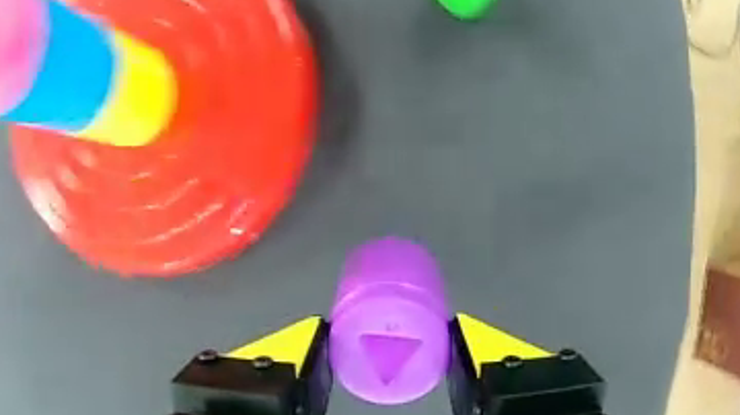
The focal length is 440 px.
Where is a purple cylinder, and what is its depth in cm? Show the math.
Position in the image: (389, 311)
Opposite edges: (329, 321), (447, 321)
Span in pixels = 447 - 329 = 118 px
Real span ~ 3.0 cm
Distance from the camera = focal length * real span / span in pixels = 440 * 3.0 / 118 = 11.2 cm
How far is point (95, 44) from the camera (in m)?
0.112
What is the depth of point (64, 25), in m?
0.094
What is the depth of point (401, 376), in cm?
10.3
